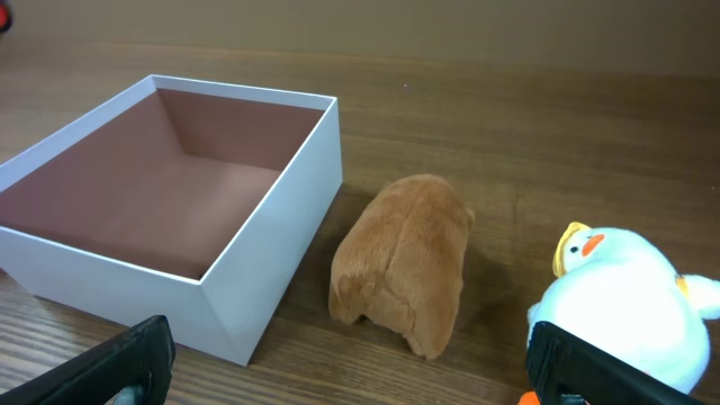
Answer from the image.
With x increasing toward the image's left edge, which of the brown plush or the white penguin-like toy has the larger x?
the brown plush

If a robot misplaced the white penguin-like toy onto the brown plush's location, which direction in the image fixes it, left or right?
right

